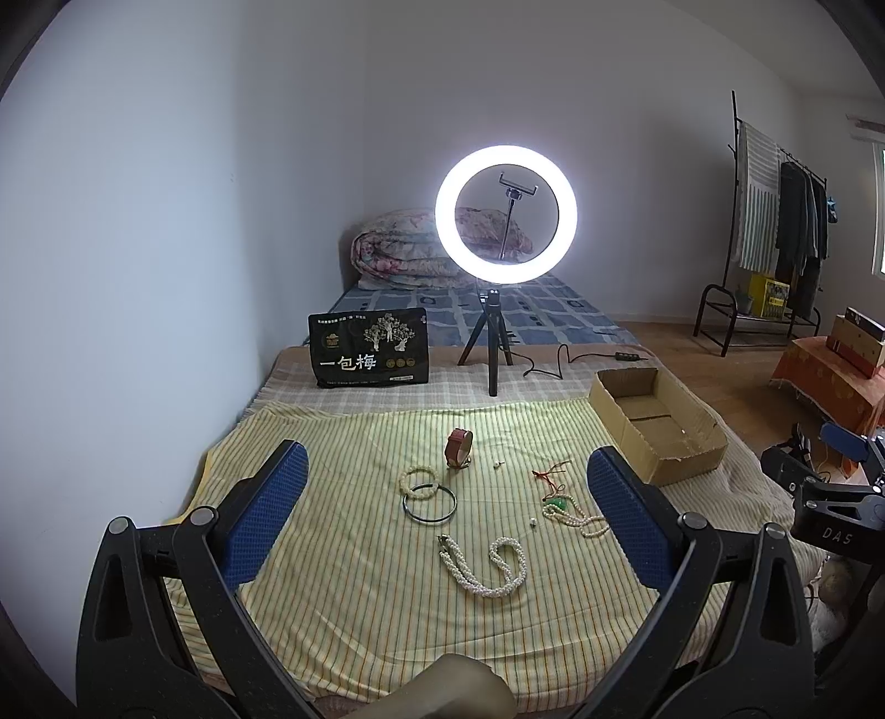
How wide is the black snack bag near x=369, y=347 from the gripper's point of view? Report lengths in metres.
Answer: 0.146
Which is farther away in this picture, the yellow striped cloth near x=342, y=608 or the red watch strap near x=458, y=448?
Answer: red watch strap
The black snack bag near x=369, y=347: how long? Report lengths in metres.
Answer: 0.237
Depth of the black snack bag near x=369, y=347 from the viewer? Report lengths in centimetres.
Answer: 65.8
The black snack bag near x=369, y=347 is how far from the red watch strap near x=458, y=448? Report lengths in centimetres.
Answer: 29.8
